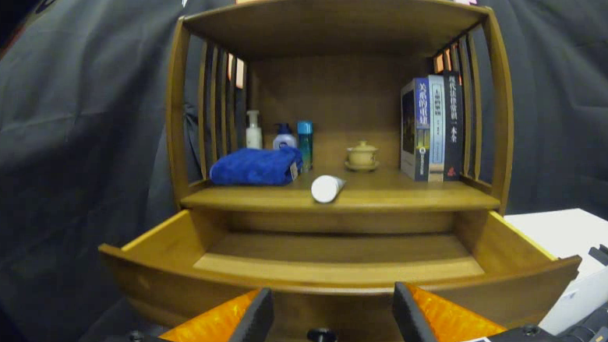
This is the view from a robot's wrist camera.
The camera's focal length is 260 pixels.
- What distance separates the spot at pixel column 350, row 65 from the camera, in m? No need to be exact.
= 0.70
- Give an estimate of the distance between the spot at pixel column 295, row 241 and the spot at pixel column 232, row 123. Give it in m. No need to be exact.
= 0.38
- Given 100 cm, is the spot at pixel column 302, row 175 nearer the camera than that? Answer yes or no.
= Yes.
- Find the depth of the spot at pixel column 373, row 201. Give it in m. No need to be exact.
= 0.41
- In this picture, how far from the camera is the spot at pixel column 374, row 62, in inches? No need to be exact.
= 27
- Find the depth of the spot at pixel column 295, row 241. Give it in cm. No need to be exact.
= 51
